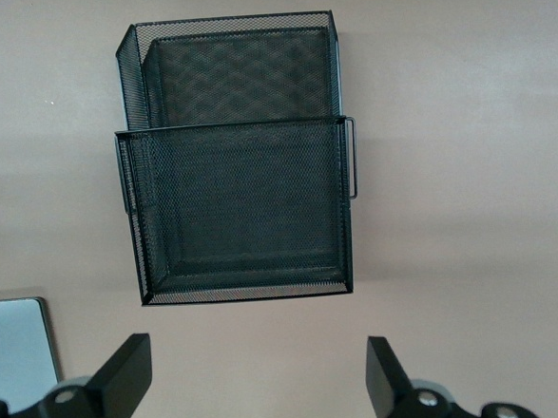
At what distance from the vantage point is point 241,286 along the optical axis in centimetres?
44.8

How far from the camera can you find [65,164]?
55.4 centimetres

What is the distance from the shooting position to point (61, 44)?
0.52 m

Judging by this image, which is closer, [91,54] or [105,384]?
[105,384]

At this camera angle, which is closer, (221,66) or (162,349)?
(221,66)

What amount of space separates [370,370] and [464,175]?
0.48 metres

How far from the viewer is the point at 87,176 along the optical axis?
0.56 meters

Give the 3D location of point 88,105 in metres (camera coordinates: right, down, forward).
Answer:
(-0.276, -0.150, 0.538)

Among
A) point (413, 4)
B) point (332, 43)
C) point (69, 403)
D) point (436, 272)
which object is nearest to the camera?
point (69, 403)

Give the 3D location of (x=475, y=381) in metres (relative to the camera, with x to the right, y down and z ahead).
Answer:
(0.330, 0.289, 0.602)

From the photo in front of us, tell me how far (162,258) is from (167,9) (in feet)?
1.14

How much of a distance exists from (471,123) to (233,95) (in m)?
0.35

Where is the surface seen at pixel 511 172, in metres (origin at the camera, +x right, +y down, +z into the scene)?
(0.350, -0.055, 0.541)

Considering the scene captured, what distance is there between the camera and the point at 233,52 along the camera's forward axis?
51.6cm

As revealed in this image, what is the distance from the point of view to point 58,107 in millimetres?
540

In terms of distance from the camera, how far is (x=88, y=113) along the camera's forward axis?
0.54 m

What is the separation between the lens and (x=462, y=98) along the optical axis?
0.52 meters

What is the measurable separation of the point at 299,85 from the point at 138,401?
469mm

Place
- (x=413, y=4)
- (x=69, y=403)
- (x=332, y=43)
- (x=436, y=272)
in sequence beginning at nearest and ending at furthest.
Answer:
(x=69, y=403)
(x=332, y=43)
(x=413, y=4)
(x=436, y=272)

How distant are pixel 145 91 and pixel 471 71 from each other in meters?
0.45

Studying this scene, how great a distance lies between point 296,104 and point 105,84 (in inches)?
10.84

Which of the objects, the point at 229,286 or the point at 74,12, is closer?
the point at 229,286

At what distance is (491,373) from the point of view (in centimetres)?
59.9
